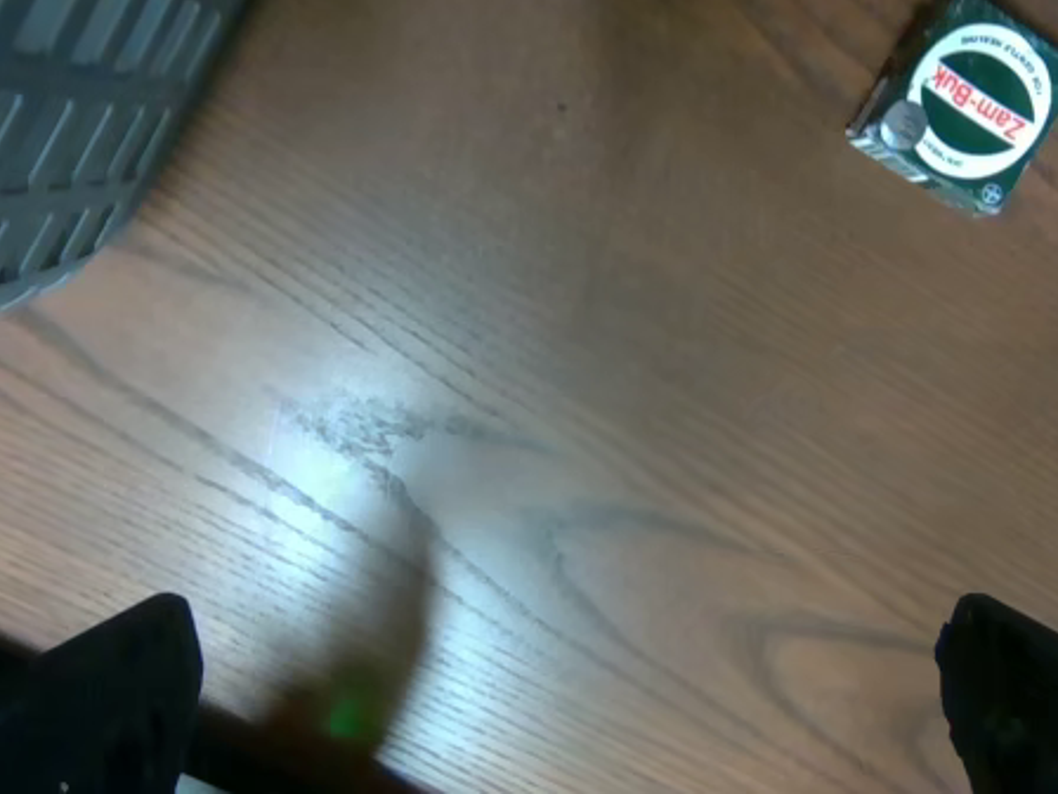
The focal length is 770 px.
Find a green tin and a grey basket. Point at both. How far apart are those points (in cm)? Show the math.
Green tin: pixel (974, 88), depth ≈ 28.6 cm
Grey basket: pixel (8, 57), depth ≈ 15.9 cm
Offset in the image plane ≈ 27.4 cm
Depth offset = 28.6 - 15.9 = 12.7 cm
Straight-line distance = sqrt(offset in the image plane^2 + depth offset^2) = sqrt(27.4^2 + 12.7^2) = 30.2 cm
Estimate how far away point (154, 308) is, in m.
0.319
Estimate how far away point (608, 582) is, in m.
0.354
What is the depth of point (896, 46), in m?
0.305
